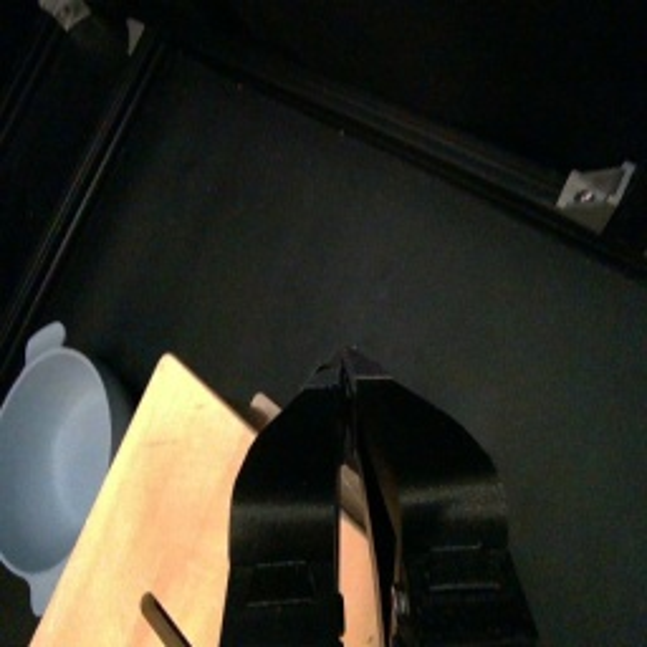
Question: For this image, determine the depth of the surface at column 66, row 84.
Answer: 0.441 meters

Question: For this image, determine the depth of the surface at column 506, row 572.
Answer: 0.069 meters

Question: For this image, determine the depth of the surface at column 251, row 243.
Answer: 0.318 meters

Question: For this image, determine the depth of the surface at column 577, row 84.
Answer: 0.194 meters

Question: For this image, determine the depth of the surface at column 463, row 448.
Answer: 0.081 meters

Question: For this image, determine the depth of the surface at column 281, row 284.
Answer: 0.300 meters

